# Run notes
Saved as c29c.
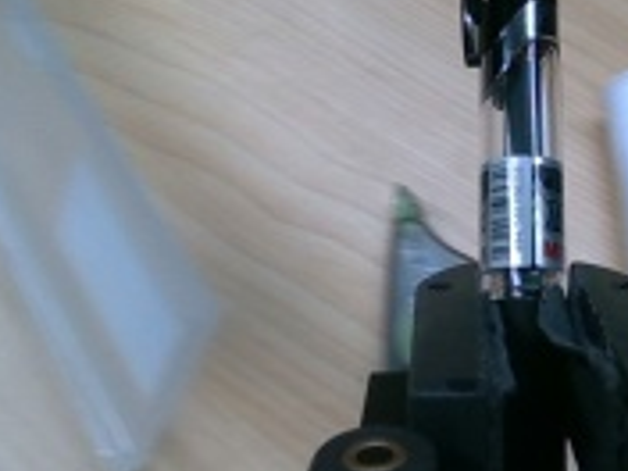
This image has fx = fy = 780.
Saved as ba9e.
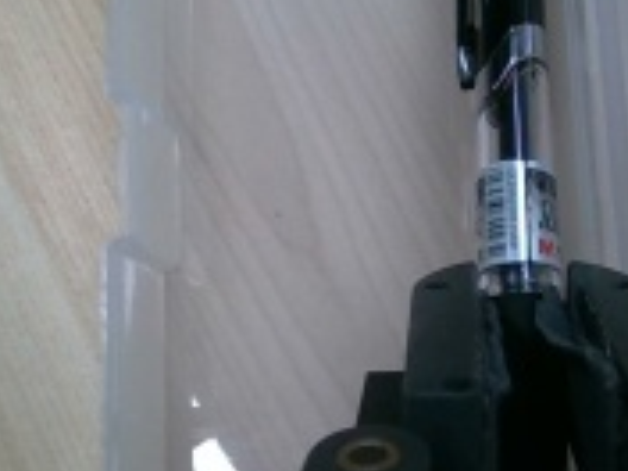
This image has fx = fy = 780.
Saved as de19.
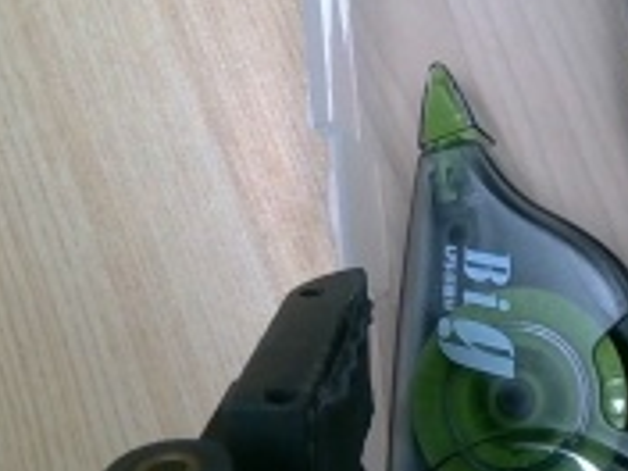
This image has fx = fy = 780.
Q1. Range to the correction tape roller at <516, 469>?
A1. 0.083 metres

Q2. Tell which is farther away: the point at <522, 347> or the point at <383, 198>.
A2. The point at <383, 198>

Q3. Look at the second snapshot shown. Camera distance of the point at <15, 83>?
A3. 0.145 metres

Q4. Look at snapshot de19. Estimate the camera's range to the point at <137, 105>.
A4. 0.147 metres

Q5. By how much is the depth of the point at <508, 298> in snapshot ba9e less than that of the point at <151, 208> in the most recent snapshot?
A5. 0.054 metres

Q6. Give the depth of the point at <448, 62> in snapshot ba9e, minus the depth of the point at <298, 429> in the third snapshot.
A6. 0.066 metres

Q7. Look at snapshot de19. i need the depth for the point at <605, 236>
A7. 0.116 metres

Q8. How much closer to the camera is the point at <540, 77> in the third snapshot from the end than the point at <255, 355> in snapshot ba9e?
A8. 0.040 metres

